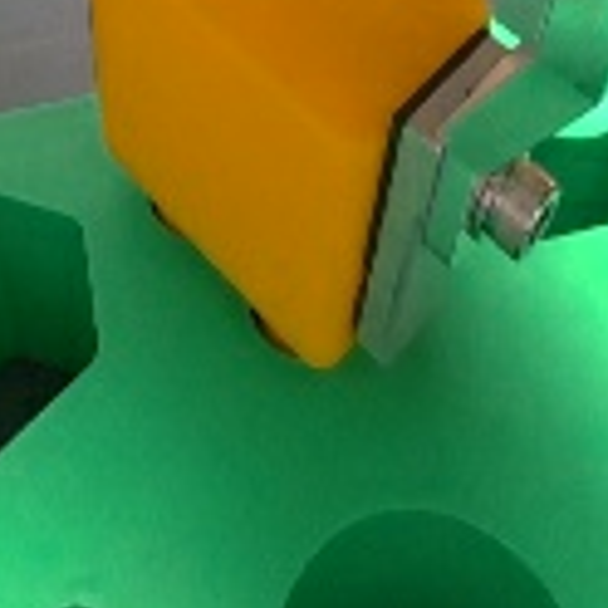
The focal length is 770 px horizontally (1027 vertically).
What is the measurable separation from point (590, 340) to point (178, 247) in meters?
0.084

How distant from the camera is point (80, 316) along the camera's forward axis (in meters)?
0.180

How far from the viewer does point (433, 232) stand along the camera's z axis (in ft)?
0.510

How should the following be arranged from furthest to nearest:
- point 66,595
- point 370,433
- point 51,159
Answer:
point 51,159, point 370,433, point 66,595

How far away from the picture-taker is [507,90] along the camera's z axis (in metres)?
0.143

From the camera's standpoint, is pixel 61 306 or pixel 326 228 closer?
pixel 326 228

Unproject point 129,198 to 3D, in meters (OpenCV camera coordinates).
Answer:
(-0.038, -0.017, 0.166)

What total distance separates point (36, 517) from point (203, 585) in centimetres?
3.1

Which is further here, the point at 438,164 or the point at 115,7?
the point at 115,7

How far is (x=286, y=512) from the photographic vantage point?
0.443 feet

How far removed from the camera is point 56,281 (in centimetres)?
17.6

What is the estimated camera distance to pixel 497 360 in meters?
0.155

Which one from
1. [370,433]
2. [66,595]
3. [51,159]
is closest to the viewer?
[66,595]

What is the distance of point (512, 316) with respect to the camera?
0.161 meters

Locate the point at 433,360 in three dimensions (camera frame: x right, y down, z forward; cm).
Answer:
(2.5, 0.8, 15.4)

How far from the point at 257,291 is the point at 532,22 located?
0.259 ft

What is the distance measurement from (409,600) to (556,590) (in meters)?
0.035

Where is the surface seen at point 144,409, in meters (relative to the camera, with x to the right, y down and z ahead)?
(-0.030, 0.015, 0.142)

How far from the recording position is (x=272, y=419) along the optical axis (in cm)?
14.4

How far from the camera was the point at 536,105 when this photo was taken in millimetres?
142

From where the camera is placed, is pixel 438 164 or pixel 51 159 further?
pixel 51 159

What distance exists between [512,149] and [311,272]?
0.047 metres
